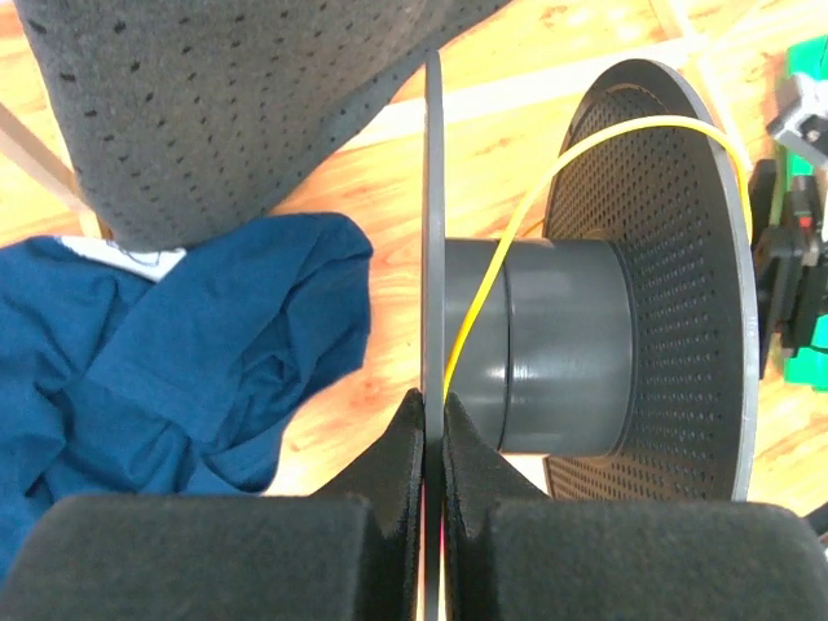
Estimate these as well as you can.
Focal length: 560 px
Q1. Hit the gray spool located at (542, 378) sideways toward the farthest side edge of the frame. Which way is that, left or right?
A1. Left.

Q2. Should someone behind the camera, looking the same way, grab the gray spool located at (542, 378) with their right or left hand if they want to reach across their body?
A2. Left.

